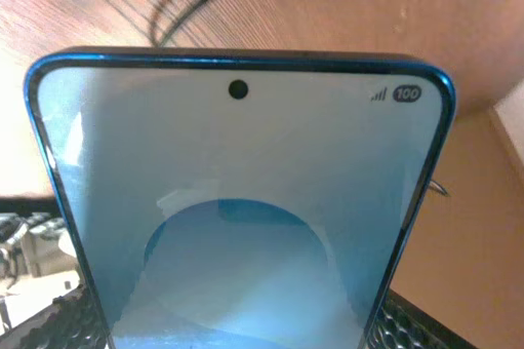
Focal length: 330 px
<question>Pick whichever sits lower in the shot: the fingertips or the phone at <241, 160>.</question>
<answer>the fingertips</answer>
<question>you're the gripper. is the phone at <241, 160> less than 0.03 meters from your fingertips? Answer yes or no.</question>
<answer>no</answer>
